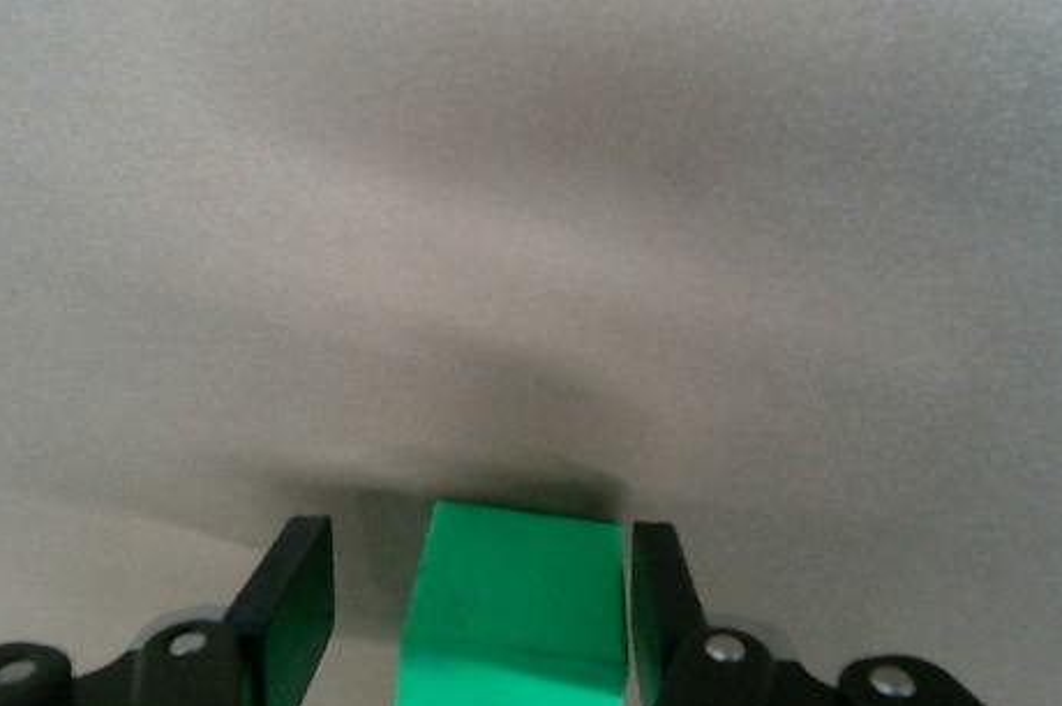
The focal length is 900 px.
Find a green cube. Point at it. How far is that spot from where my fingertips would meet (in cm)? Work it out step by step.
Where the fingertips would meet: pixel (479, 604), depth ≈ 16.4 cm
Green cube: pixel (509, 647), depth ≈ 12.9 cm
Ahead = object depth − fingertip depth = 12.9 − 16.4 = -3.5 cm
Right of the fingertips ≈ 0.7 cm
Down from the fingertips ≈ -0.7 cm
Distance = √(ahead² + right² + down²) = √((-3.5)² + 0.7² + (-0.7)²) = 3.6 cm
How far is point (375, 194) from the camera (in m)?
0.139
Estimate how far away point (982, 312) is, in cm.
13.8
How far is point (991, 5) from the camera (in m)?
0.121
